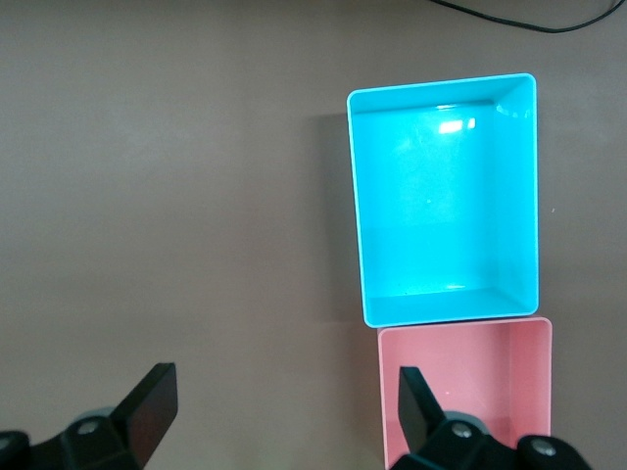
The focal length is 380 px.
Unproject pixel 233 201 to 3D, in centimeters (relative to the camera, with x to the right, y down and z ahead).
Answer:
(-13.2, -5.7, 61.0)

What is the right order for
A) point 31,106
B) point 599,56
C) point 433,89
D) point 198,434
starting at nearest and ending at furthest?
point 433,89 → point 599,56 → point 31,106 → point 198,434

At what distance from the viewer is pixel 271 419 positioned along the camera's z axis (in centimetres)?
66.2

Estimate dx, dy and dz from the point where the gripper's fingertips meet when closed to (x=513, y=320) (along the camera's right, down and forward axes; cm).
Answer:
(28.3, 5.6, 35.5)

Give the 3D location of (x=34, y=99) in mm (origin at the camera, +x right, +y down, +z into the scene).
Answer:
(-448, -219, 598)

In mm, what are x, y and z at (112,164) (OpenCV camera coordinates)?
(-329, -117, 608)

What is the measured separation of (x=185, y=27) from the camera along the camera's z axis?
576 mm

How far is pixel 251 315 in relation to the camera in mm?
636

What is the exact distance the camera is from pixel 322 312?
0.631 metres

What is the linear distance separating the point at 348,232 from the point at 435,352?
25.0 centimetres

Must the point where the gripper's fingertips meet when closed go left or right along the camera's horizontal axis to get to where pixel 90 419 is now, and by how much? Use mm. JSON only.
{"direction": "left", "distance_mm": 56}

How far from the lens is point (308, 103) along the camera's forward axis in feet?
1.921

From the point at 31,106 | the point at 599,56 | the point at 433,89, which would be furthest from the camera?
the point at 31,106

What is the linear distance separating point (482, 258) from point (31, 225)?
2.444 ft

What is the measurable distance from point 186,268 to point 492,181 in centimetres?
51.3

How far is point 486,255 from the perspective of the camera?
610 millimetres

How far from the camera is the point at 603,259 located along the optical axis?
0.604 meters

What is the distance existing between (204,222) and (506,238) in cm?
47.6

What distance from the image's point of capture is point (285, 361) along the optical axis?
0.646m

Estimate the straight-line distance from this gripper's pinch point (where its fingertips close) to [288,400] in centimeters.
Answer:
54.3

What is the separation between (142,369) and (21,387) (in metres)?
0.224

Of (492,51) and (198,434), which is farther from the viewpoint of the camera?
(198,434)

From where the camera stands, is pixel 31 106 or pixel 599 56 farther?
pixel 31 106

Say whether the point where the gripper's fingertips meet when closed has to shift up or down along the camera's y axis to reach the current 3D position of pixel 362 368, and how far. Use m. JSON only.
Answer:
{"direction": "down", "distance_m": 0.165}

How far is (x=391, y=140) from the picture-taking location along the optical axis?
590 mm

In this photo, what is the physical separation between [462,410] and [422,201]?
0.369 meters
